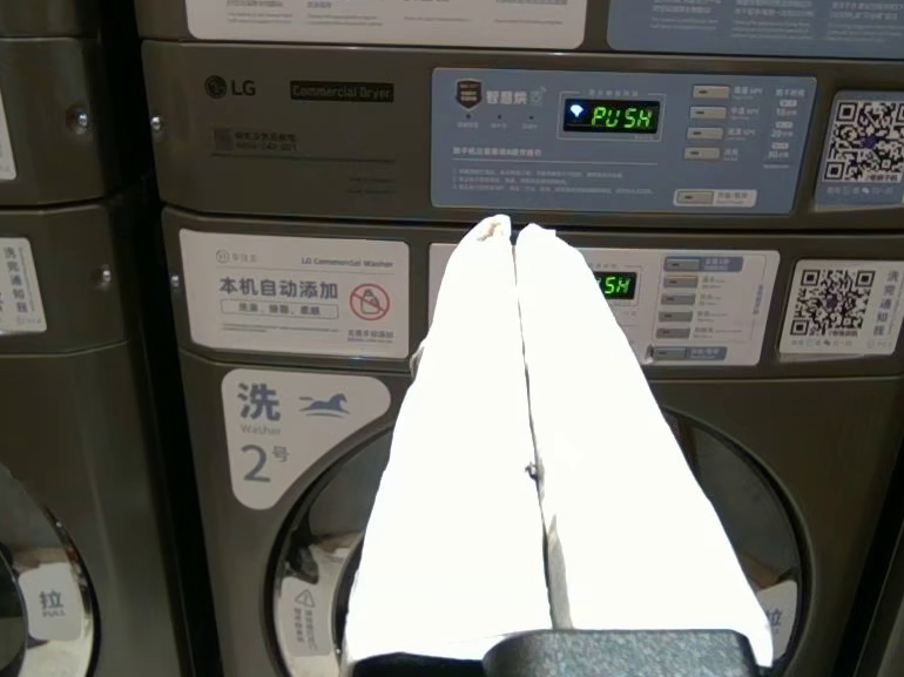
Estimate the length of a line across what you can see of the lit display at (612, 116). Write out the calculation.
Physical span ≈ 7.2 cm
Opposite edges: (564, 115), (660, 117)
Span in pixels = √((660 - 564)² + (117 - 115)²) = 96 px
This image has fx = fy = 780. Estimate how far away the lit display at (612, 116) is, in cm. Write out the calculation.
Distance from the camera = focal length · physical span / span in pixels = 780 · 7.2 / 96 = 58.5 cm
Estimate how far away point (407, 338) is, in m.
0.65
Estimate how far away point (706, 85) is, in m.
0.56
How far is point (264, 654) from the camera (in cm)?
81.1
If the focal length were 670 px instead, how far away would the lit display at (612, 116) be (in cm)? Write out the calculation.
Distance from the camera = focal length · physical span / span in pixels = 670 · 7.2 / 96 = 50.2 cm
